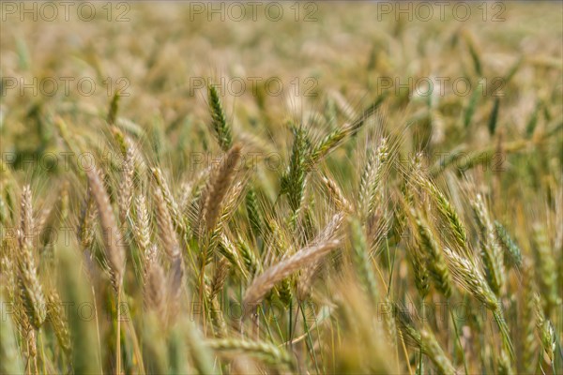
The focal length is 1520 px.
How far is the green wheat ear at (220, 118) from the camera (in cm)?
144.7
